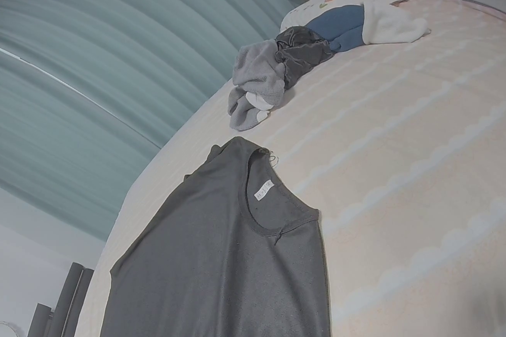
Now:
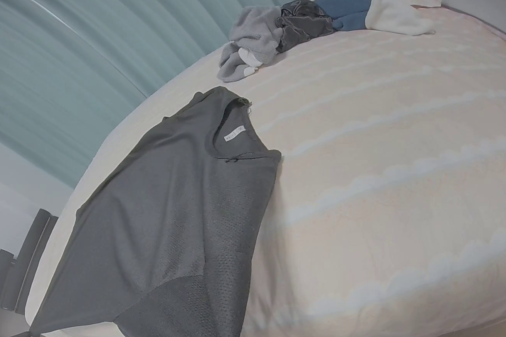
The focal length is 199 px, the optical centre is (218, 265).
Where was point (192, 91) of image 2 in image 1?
[208, 144]
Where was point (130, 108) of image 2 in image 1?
[145, 158]
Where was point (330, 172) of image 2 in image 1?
[386, 246]
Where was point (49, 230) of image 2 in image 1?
[84, 283]
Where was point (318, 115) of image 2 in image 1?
[356, 168]
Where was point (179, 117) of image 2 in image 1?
[200, 172]
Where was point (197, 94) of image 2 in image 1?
[214, 147]
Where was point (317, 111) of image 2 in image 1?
[354, 163]
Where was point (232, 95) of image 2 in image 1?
[251, 146]
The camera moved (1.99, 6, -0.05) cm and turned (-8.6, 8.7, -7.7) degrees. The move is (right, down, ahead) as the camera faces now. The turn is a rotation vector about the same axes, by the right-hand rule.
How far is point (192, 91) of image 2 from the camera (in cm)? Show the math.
Match in image 1: (208, 144)
Lens distortion: too large to triangulate
Estimated depth ≈ 48.8 cm
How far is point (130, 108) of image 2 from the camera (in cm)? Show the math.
Match in image 1: (145, 158)
Lens distortion: too large to triangulate
Estimated depth ≈ 141.0 cm
